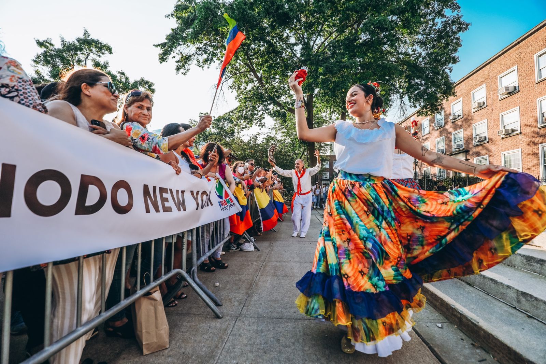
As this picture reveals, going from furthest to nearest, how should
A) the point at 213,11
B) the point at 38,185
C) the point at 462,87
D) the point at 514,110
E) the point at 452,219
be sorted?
the point at 462,87, the point at 514,110, the point at 213,11, the point at 452,219, the point at 38,185

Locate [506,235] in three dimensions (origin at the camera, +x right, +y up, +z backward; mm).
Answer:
(1741, -395, -1906)

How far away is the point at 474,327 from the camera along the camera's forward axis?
216 cm

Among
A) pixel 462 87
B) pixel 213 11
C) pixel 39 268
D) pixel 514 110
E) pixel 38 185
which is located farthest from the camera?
pixel 462 87

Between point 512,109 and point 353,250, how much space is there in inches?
885

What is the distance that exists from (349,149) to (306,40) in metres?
13.6

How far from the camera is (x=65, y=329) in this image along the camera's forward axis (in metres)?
1.45

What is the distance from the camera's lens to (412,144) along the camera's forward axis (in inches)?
91.6

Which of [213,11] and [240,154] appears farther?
[240,154]

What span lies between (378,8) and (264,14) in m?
5.05

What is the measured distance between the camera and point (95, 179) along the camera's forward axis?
58.6 inches

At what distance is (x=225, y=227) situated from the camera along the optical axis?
14.2 ft

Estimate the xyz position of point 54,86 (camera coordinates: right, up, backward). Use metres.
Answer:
(-2.31, 1.01, -2.71)

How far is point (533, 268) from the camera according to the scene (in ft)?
9.62

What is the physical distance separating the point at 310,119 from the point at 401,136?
43.9ft

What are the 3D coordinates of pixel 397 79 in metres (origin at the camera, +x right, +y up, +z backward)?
(6.72, 5.54, -13.80)

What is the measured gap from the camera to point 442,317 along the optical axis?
2543 millimetres

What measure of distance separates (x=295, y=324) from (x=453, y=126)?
89.2ft

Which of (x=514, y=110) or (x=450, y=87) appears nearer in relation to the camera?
(x=450, y=87)

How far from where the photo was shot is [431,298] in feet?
9.31

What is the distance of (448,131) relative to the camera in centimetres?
2412

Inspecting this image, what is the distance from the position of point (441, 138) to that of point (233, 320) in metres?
29.0

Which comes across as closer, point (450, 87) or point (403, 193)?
point (403, 193)
